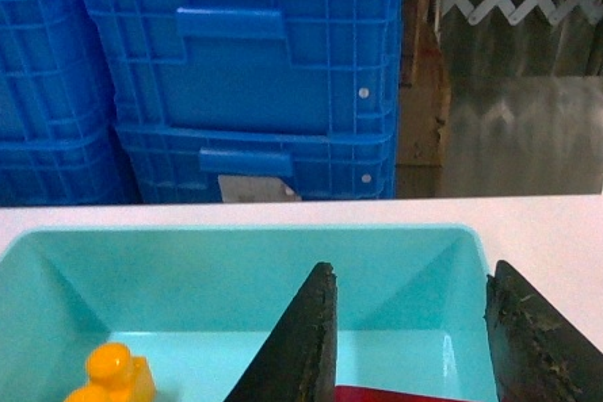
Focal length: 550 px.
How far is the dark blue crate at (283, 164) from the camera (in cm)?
64.5
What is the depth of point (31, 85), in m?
0.542
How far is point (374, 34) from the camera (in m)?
0.535
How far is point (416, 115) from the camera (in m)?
1.043
